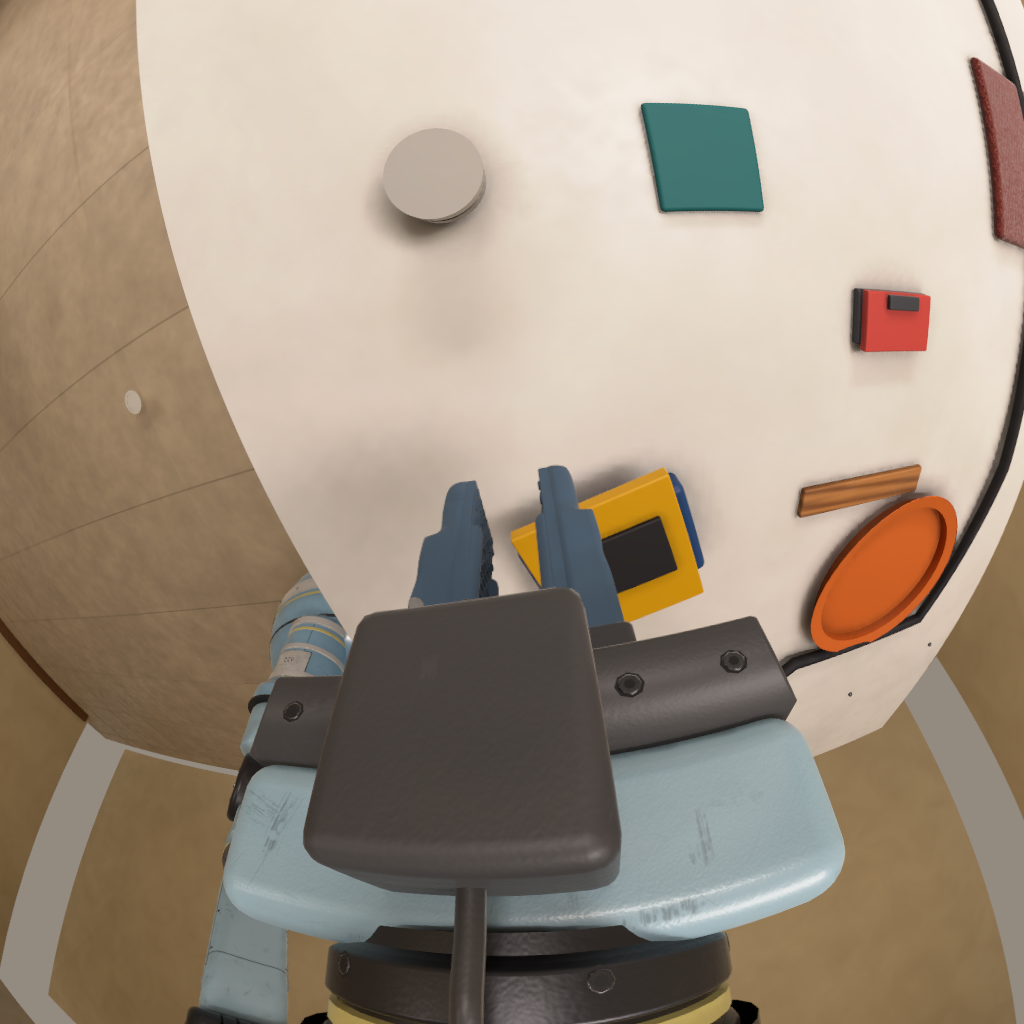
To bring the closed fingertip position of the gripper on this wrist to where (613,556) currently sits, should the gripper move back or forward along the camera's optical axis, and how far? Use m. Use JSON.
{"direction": "forward", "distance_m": 0.235}

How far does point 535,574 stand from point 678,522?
142mm

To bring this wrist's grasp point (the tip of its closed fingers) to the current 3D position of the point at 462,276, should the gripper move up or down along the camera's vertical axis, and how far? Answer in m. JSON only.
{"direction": "up", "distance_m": 0.191}

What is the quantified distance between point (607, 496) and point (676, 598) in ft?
0.501

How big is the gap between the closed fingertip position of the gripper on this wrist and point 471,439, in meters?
0.262

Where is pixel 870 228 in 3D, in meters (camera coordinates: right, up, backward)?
(0.358, 0.283, -0.270)

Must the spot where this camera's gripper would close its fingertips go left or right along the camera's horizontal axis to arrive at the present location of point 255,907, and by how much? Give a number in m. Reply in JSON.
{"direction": "left", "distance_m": 0.039}

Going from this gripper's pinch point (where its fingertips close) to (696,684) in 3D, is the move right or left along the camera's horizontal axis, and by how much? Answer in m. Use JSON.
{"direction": "right", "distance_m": 0.028}

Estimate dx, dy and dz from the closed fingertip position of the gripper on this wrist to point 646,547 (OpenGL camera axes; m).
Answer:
(0.122, -0.034, -0.230)

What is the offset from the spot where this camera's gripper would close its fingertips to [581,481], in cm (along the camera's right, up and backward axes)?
(6.8, 2.8, -27.7)

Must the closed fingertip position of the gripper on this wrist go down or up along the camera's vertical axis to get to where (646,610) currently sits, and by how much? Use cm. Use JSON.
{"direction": "down", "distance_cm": 10.6}

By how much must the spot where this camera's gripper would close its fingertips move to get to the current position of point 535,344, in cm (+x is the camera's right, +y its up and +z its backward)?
(1.9, 14.1, -20.1)

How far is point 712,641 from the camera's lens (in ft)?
0.220

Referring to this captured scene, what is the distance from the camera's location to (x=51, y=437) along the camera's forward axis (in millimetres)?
1189

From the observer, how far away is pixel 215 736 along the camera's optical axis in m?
2.570

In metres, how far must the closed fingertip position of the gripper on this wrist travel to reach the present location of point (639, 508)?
0.240

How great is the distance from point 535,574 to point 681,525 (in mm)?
144

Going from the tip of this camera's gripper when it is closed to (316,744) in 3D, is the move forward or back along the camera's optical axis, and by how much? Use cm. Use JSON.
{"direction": "back", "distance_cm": 9.4}

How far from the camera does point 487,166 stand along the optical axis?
0.273m

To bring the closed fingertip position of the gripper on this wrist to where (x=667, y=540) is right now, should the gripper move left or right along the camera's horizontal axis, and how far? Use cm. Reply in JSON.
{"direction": "right", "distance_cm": 14.1}
